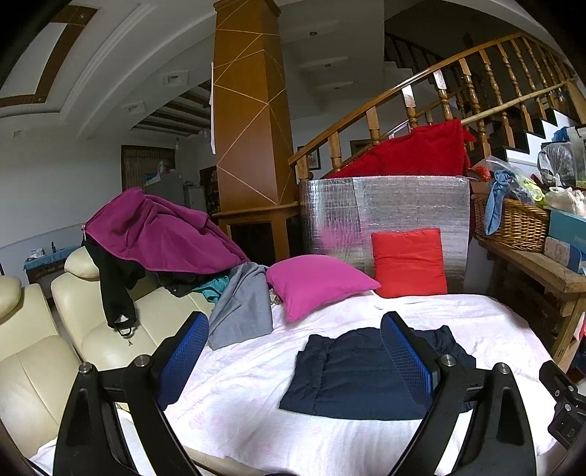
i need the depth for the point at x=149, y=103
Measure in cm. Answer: The camera is 216.1 cm from the point at x=149, y=103.
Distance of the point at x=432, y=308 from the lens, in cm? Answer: The camera is 81.8 cm from the point at x=432, y=308.
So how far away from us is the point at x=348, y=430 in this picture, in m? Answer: It's about 0.382 m away.
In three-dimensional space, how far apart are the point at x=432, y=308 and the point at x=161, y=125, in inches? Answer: Straight line: 181.2 in.
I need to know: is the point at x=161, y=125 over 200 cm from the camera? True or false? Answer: True.
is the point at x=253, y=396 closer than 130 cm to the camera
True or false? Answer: True.
